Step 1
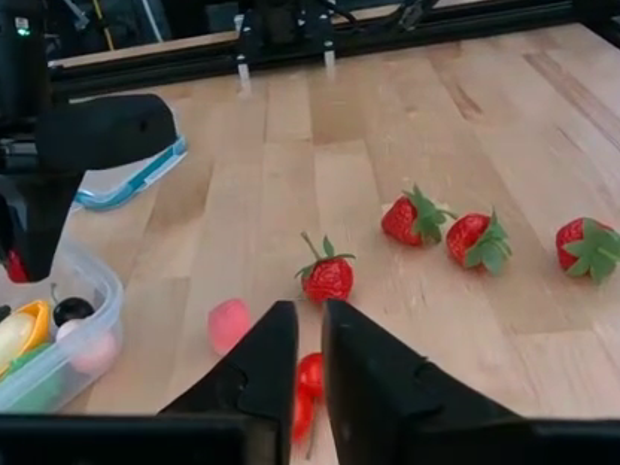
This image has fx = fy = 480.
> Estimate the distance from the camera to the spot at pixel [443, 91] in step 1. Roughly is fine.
506mm
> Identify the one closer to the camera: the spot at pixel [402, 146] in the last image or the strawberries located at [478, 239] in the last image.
the strawberries located at [478, 239] in the last image
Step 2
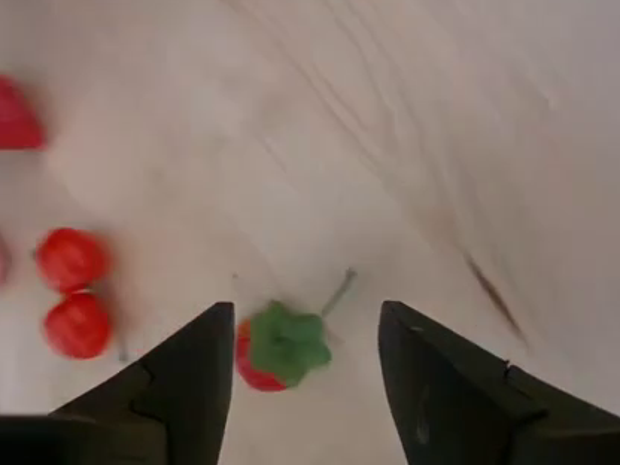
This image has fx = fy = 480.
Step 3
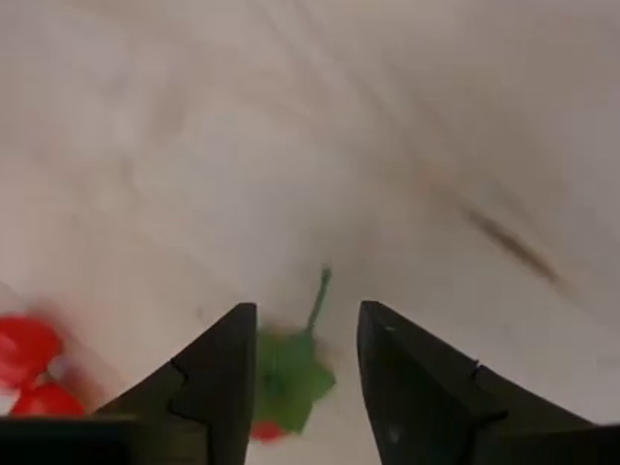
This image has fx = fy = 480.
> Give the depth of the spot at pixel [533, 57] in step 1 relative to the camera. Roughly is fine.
543mm
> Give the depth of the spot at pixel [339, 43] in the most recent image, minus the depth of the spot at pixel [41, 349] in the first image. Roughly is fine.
-157mm
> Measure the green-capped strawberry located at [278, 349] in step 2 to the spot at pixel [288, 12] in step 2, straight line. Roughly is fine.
102mm
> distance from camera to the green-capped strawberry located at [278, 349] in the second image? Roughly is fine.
143mm
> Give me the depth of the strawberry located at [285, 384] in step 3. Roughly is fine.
119mm
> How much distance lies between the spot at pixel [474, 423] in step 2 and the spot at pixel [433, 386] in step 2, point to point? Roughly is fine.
12mm
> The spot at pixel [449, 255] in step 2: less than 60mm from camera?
no
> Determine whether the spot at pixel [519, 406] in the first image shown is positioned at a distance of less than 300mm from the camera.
yes
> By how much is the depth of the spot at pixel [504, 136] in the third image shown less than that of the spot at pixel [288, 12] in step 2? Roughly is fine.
46mm
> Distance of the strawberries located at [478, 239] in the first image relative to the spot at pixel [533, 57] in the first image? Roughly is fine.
342mm
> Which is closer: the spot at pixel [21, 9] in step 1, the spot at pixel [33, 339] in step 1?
the spot at pixel [21, 9] in step 1
